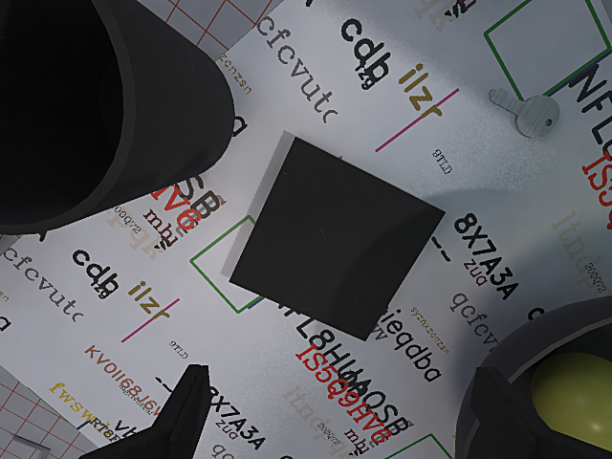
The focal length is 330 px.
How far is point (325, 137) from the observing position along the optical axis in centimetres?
19.4

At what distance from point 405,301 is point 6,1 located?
0.775 ft

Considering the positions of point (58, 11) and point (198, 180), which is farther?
point (198, 180)

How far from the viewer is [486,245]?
0.692 feet

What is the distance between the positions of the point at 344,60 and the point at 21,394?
0.324 m

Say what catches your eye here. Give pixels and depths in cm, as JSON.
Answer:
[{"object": "key", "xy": [529, 112], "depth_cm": 18.6}, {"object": "ball", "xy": [576, 397], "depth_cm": 18.7}, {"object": "mug", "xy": [85, 110], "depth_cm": 17.5}, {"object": "tile", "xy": [334, 241], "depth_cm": 20.6}]

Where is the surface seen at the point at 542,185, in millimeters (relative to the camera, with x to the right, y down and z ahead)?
(142, -26, 200)

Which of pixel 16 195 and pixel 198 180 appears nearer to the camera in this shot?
pixel 16 195

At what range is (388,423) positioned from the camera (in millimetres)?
251

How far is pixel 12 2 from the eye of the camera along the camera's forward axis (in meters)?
0.113

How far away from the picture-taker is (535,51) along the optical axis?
180mm

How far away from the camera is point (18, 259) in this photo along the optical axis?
0.217 m

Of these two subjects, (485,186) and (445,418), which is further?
(445,418)

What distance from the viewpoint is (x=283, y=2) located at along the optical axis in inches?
6.89

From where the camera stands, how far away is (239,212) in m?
0.207

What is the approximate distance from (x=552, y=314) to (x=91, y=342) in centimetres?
29.2

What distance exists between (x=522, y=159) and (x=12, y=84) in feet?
0.828

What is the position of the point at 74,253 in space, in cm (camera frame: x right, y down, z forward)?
(-15.0, 1.6, 21.6)
